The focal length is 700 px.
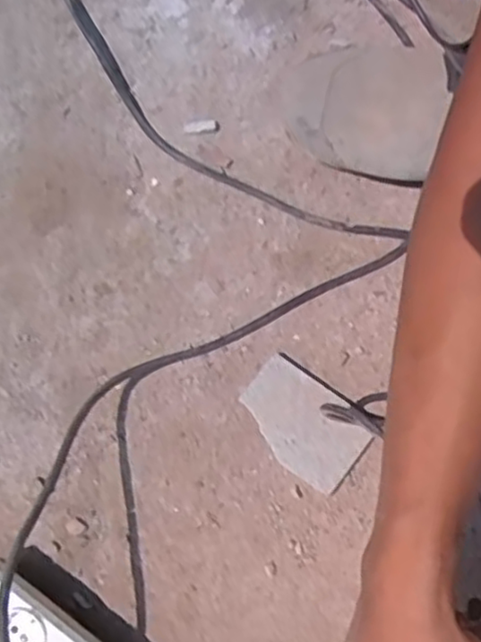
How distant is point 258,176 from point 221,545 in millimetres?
305

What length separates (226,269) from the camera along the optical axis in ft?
1.934

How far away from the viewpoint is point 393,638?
28.7 centimetres

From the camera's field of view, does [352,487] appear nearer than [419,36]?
Yes

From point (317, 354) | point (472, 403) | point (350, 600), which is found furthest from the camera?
point (317, 354)

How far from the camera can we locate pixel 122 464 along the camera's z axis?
0.549m

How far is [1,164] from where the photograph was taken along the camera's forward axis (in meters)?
0.643

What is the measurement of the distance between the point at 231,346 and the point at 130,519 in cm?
15.6

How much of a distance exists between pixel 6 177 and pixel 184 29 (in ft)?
0.657

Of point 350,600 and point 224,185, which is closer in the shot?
point 350,600

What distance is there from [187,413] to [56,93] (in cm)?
30.6

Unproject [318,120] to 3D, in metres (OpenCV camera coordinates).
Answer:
(0.061, -0.151, 0.559)

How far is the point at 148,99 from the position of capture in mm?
643

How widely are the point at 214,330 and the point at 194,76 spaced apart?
228mm

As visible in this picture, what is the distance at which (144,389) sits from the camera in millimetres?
565

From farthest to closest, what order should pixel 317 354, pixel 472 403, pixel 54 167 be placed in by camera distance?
pixel 54 167 → pixel 317 354 → pixel 472 403

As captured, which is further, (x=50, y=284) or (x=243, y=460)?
(x=50, y=284)

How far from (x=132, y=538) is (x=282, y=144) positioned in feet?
1.127

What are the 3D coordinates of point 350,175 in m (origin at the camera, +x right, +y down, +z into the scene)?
(0.092, -0.118, 0.595)

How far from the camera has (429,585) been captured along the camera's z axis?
0.285 m

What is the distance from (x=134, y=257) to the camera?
602 millimetres

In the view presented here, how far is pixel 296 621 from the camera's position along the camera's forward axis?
1.631ft

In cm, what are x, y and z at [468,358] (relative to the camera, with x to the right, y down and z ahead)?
(9.8, 1.6, 29.6)
